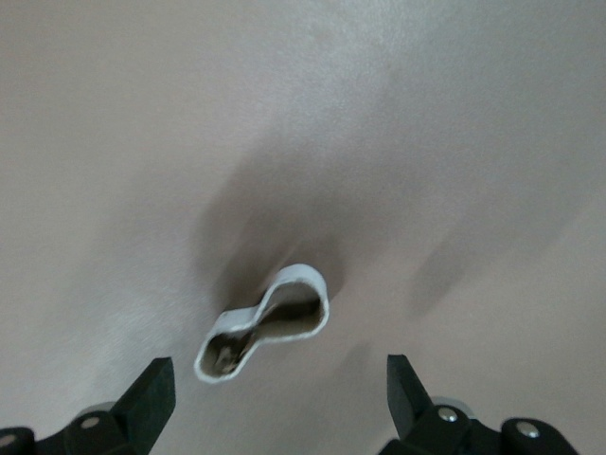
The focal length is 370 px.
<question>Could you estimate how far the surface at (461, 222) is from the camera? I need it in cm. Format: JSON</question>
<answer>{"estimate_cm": 16.7}</answer>
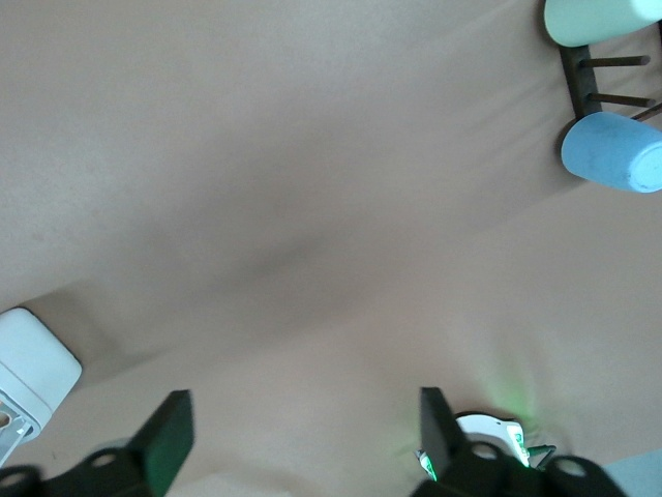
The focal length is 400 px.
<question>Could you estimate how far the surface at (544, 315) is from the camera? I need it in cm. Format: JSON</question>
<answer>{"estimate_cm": 64.1}</answer>
